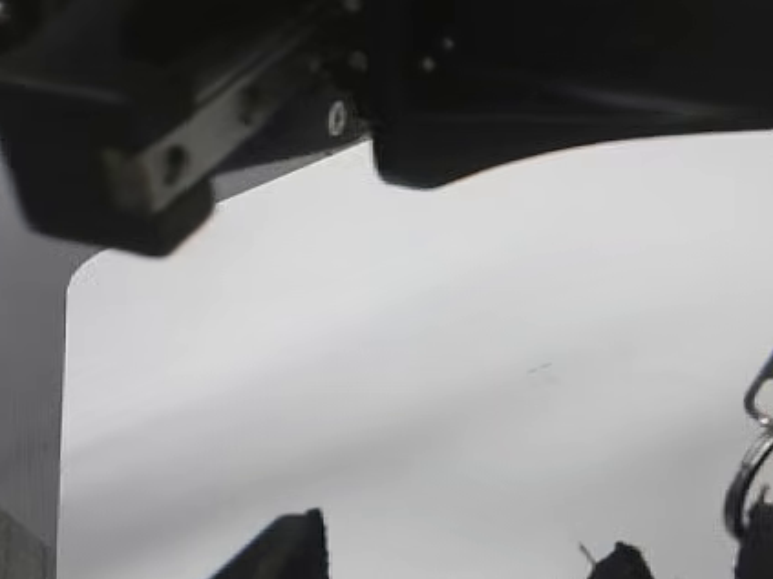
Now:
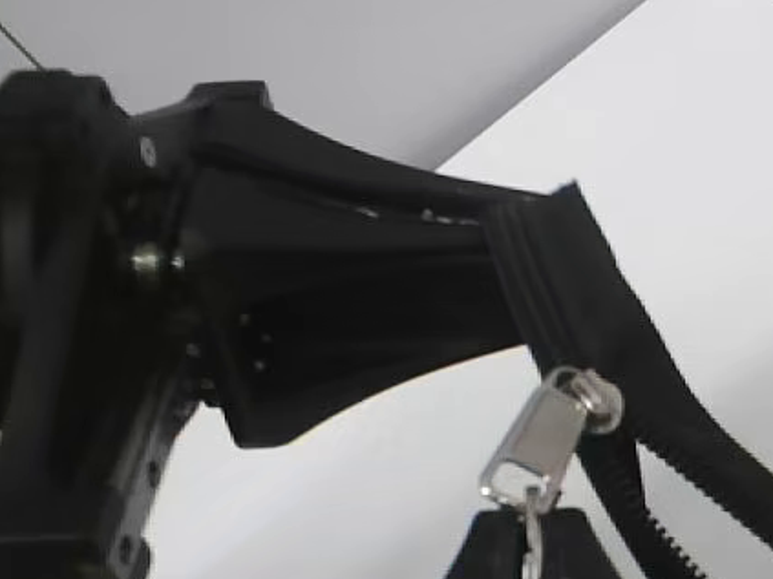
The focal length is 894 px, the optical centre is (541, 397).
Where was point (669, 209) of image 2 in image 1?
[765, 173]
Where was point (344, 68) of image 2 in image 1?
out of view
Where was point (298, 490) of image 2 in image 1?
[330, 349]
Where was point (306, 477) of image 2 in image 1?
[340, 338]
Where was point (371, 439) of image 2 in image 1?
[415, 318]
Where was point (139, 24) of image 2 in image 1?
out of view
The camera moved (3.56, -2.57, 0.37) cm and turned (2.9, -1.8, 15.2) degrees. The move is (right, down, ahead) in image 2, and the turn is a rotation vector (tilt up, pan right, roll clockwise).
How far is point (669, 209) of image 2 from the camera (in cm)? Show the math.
Same point in image 1: (765, 173)
Lens distortion: small
With the camera's turn undone = (765, 173) rotated by (-2.9, 1.8, -15.2) degrees = (731, 165)
Shift in x = 731 - 669 = 62 px
Pixels from centre = 731 - 541 = 190 px
Depth = (focal length · move right - pixels from centre · move ahead) / shift = (894 · 3.56 - 190 · 0.37) / 62 = (3182.64 - 70.3) / 62 = 3112.34 / 62 = 50.2 cm
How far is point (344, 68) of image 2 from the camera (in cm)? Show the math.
Same point in image 1: out of view, so can't triangulate
Estimated depth ≈ 63.0 cm
